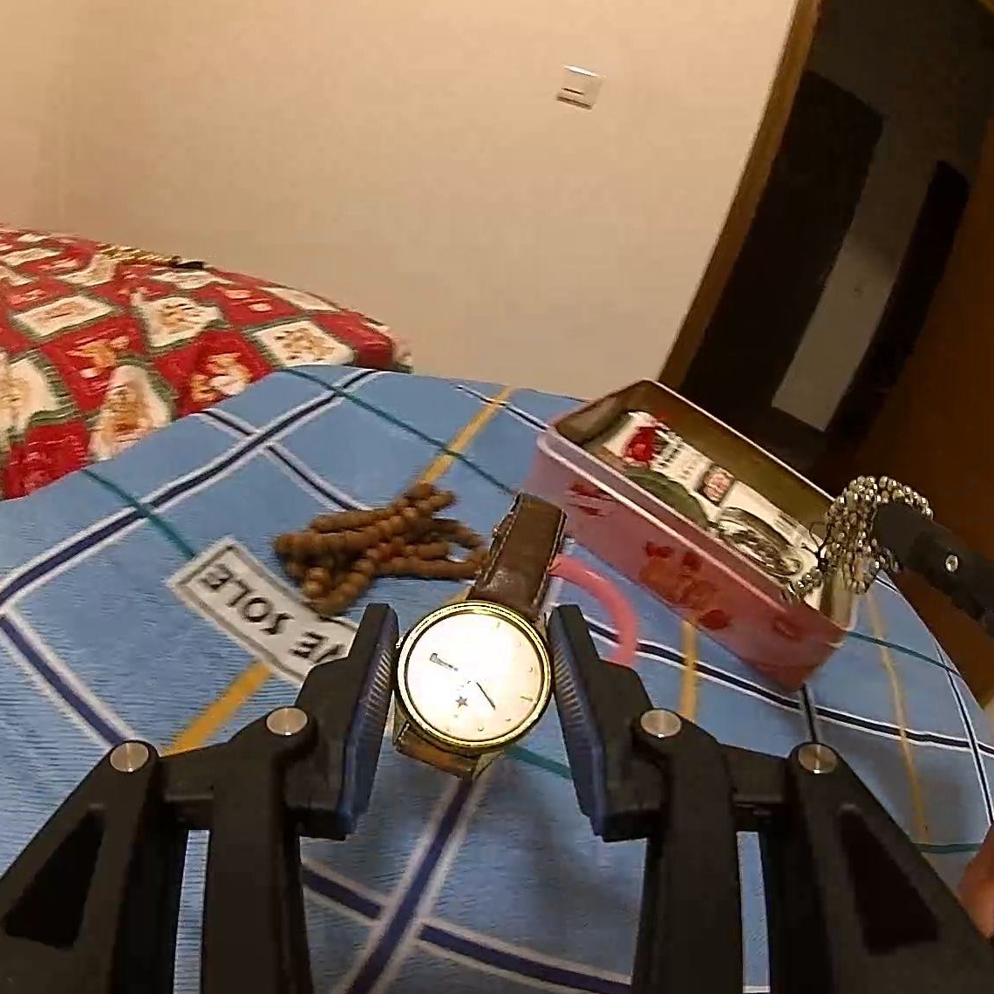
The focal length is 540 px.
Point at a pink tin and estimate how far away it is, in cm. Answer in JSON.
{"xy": [780, 635], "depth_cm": 22.3}
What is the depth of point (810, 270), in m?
2.33
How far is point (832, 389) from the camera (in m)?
2.63
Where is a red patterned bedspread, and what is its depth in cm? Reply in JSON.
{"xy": [39, 323], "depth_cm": 29.4}
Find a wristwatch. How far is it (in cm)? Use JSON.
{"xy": [471, 666], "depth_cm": 11.1}
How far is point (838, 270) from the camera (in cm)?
228.3
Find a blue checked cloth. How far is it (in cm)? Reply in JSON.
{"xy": [59, 646], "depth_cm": 12.6}
